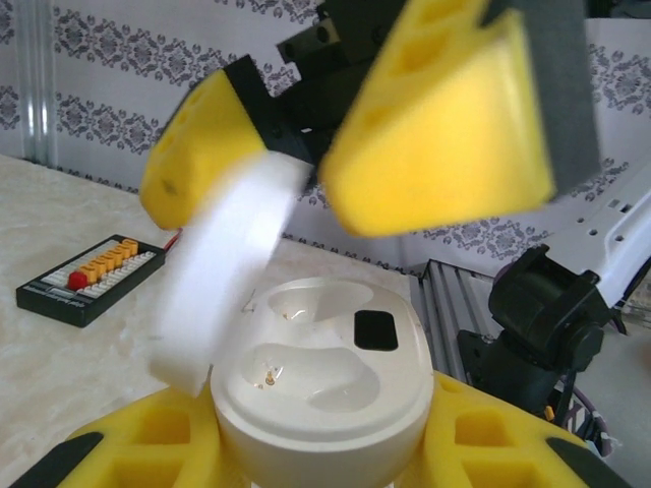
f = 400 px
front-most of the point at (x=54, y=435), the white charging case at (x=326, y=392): The white charging case at (x=326, y=392)
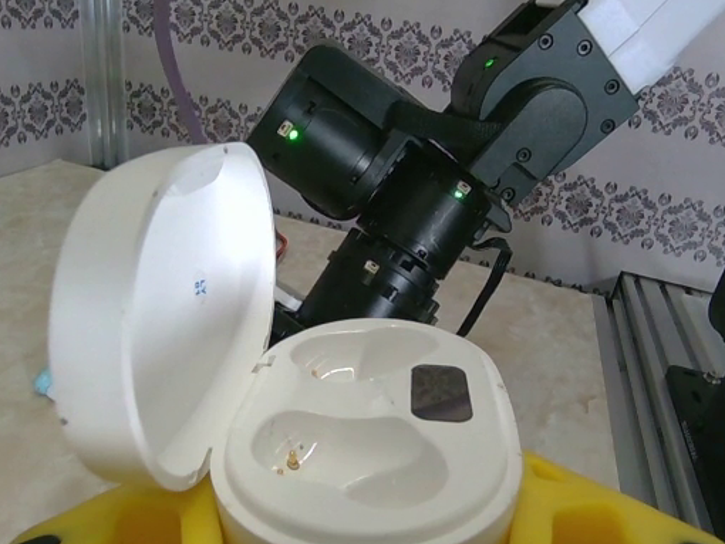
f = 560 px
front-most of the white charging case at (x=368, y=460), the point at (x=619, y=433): The white charging case at (x=368, y=460)
